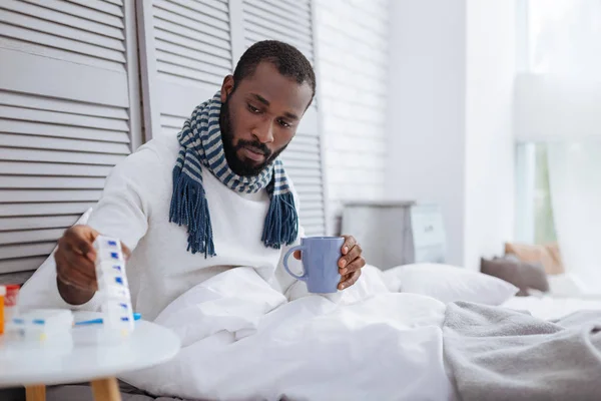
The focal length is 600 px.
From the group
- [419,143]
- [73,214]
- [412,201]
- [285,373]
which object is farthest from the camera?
[419,143]

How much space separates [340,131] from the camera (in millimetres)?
3053

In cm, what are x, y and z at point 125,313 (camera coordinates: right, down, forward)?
(-22, 14, 77)

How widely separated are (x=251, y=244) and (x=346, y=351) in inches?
17.3

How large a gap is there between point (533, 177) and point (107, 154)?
342 centimetres

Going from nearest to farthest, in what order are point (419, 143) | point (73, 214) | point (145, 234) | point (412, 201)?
1. point (145, 234)
2. point (73, 214)
3. point (412, 201)
4. point (419, 143)

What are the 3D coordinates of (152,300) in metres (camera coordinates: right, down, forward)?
(-0.31, 0.21, 1.25)

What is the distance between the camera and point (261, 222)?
143 centimetres

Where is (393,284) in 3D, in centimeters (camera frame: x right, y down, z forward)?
(34, 30, 220)

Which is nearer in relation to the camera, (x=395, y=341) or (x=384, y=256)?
(x=395, y=341)

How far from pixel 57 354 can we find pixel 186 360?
39 centimetres

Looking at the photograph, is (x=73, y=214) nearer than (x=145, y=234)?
No

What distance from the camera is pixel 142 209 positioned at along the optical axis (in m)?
1.18

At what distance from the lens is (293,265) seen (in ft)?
4.90

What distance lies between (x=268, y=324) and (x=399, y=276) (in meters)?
1.25

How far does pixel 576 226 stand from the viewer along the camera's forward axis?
154 inches

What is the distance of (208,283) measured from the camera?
121cm

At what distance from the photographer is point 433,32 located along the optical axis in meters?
3.60

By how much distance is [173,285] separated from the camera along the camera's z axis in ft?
4.09

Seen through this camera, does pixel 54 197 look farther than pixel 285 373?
Yes

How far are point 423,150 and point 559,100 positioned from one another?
1.08 meters

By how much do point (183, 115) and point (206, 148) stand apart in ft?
1.81

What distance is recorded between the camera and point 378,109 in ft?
11.8
